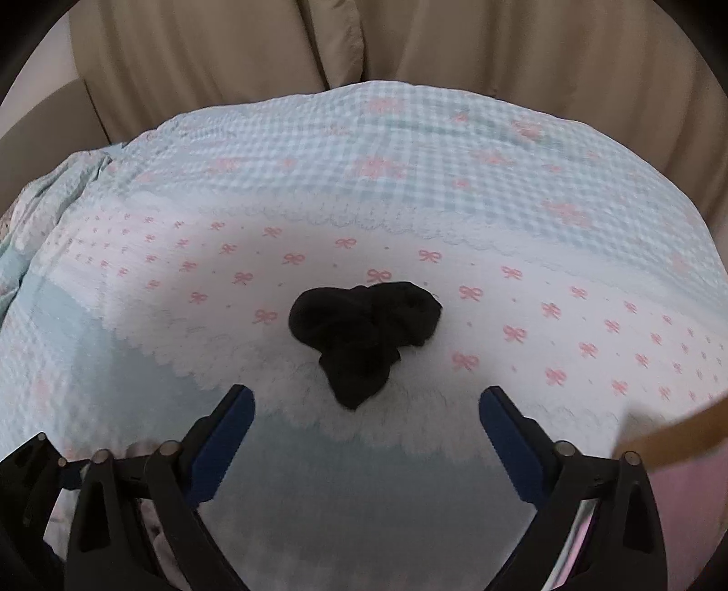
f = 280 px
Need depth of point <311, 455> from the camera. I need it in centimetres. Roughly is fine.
12 cm

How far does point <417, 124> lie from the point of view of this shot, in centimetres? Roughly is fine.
29 cm

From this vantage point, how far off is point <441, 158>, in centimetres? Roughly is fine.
25 cm

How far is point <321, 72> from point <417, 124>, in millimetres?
330 mm

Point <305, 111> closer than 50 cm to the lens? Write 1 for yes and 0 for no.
1

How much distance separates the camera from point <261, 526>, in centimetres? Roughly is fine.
10 cm

